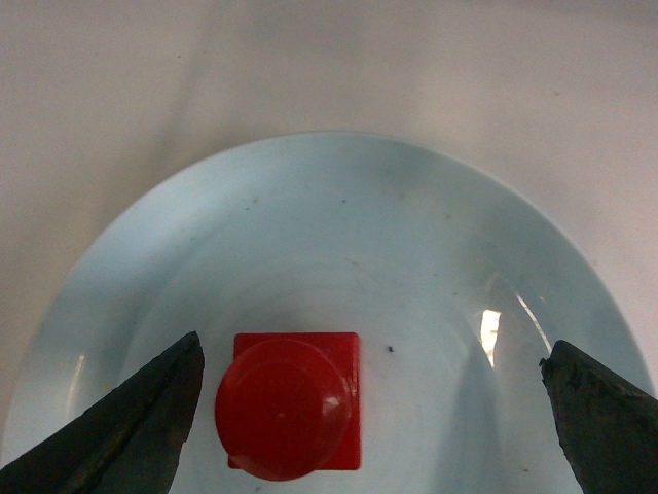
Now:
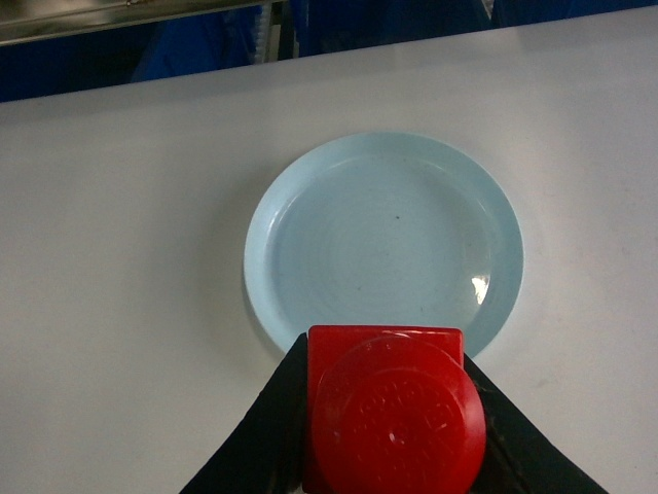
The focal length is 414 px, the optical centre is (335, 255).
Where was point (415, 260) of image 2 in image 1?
[403, 433]
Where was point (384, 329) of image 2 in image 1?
on the gripper
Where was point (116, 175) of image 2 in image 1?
out of view
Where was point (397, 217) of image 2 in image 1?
[397, 315]
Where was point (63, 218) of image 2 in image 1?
out of view
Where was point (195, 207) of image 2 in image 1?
[21, 156]
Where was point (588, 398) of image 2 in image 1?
out of view
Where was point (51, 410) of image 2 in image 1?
out of view
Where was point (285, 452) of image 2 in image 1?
on the gripper
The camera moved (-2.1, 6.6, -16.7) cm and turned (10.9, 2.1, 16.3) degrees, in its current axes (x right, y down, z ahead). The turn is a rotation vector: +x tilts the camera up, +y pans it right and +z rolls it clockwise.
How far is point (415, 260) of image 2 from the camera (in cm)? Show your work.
Match in image 1: (403, 433)
Lens distortion: small
Corrected for the turn = (403, 433) rotated by (-10.9, -2.1, -16.3) degrees = (457, 505)
Shift in y = 505 - 260 = 245 px
Pixels from centre = 505 - 255 = 250 px
Depth = (focal length × move down - pixels from centre × move ahead) / shift = (414 × 6.6 - 250 × (-16.7)) / 245 = (2732.4 - (-4175)) / 245 = 6907.4 / 245 = 28.2 cm
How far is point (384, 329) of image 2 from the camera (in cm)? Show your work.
Match in image 1: it moves with the camera, so can't triangulate
Depth by eye ≈ 7.8 cm
